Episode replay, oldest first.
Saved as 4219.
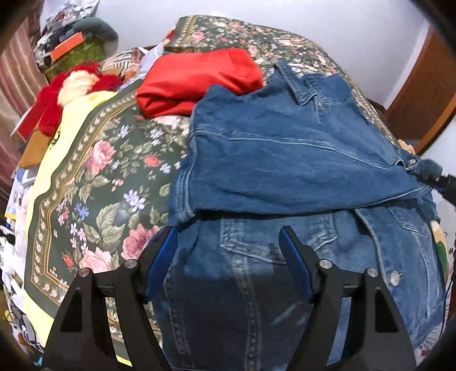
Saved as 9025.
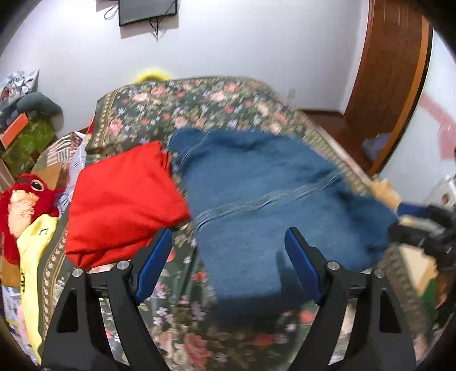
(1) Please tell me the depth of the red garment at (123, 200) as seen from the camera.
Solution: ~251 millimetres
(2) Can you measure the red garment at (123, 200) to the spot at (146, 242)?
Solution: ~80 millimetres
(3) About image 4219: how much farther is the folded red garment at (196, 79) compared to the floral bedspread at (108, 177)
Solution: ~87 millimetres
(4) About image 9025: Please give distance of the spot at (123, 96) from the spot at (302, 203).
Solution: ~562 millimetres
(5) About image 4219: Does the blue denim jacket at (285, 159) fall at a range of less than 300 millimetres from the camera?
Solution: yes
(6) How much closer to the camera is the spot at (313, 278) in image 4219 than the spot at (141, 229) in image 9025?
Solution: 174 millimetres
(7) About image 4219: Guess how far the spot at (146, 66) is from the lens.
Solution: ~381 millimetres
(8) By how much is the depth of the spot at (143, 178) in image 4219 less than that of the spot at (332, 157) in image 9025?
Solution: 231 millimetres
